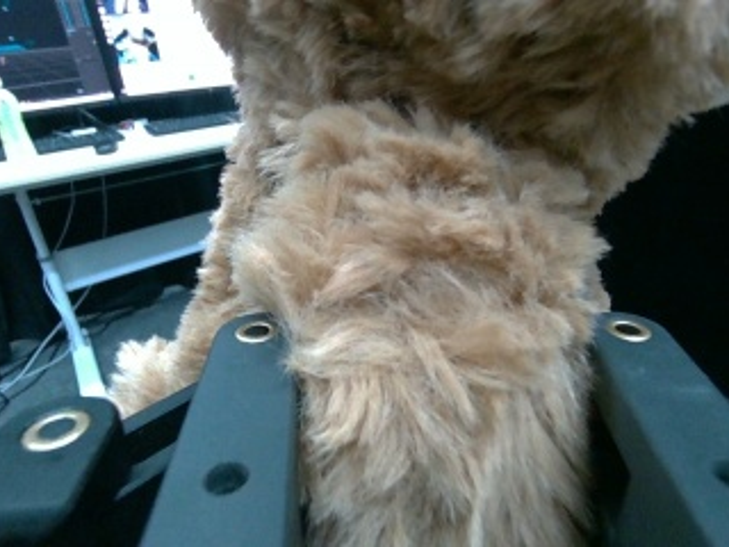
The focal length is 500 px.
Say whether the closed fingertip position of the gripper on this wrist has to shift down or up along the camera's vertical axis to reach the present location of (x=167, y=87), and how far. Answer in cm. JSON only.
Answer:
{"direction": "up", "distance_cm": 64.5}

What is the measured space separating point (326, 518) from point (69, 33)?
74.63 inches

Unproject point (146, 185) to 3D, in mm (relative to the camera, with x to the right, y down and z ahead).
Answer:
(-808, -327, 1875)

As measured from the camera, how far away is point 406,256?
72 mm

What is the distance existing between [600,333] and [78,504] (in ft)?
0.238

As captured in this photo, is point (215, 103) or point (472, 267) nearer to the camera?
point (472, 267)

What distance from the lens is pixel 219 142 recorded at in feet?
5.000

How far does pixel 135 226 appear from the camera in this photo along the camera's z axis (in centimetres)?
190.2

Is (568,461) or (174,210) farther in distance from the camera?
(174,210)

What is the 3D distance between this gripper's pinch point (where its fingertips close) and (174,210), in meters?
2.015

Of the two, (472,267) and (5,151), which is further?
(5,151)

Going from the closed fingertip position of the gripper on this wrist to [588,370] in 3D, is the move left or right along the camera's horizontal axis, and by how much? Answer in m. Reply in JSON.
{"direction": "right", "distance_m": 0.024}

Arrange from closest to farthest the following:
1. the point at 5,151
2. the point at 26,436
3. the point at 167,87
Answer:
the point at 26,436, the point at 5,151, the point at 167,87

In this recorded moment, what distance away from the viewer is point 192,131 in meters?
1.622

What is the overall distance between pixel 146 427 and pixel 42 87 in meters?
1.835

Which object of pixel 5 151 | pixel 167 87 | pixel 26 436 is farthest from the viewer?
pixel 167 87

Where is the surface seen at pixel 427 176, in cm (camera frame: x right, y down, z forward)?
(1.0, -1.5, 7.6)

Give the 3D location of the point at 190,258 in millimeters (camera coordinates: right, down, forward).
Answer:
(-755, -64, 2187)

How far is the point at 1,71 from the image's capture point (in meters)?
1.470

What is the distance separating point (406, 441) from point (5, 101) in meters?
1.502

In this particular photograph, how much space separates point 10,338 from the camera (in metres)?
1.830

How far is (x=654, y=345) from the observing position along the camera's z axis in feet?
0.237

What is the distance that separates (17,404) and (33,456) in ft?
6.215

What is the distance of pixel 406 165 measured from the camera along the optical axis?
0.076 metres

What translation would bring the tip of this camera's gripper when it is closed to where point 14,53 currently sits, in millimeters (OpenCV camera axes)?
(-1025, -635, 1370)

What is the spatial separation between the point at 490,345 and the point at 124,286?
86.19 inches

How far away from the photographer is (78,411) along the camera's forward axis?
0.064 meters
